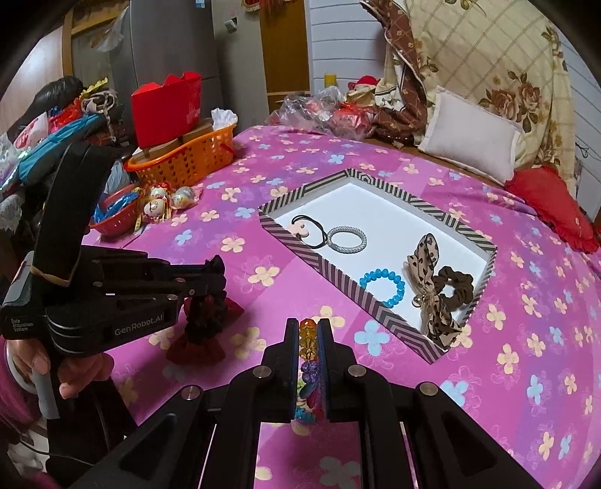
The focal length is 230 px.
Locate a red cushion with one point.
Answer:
(555,210)

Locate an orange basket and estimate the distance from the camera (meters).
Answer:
(187, 158), 0.482 meters

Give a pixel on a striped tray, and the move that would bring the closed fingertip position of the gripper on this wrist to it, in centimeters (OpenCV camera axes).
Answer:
(360, 296), offset (6.2, -0.4, 11.9)

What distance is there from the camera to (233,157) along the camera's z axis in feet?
2.030

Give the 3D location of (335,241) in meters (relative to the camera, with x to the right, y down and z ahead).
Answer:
(0.049, -0.038, 0.342)

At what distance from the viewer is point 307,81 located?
1.014 m

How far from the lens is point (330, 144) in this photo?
0.679 m

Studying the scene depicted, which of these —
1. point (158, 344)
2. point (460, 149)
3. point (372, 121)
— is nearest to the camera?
point (158, 344)

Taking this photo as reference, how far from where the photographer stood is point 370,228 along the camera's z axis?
359 millimetres

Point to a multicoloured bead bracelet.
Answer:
[308,338]

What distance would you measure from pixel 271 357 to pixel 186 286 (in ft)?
0.334

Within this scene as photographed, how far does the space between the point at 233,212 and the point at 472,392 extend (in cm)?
46.9

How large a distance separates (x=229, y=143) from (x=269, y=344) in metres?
0.559

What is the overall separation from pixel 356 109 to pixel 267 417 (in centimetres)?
106.8

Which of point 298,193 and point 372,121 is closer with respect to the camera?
point 298,193

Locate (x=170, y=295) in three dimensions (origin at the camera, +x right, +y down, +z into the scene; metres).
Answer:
(-0.082, 0.017, 0.127)

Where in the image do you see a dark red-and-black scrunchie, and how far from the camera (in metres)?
(206, 320), 0.192 metres

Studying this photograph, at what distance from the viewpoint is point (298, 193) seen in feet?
1.292

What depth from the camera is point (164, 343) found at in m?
0.239

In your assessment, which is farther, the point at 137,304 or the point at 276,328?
the point at 276,328

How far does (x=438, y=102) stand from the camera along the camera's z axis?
67.9cm

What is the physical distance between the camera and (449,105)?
25.42 inches

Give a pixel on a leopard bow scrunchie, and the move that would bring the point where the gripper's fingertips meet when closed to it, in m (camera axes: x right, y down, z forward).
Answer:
(431,285), offset (0.155, -0.014, 0.120)
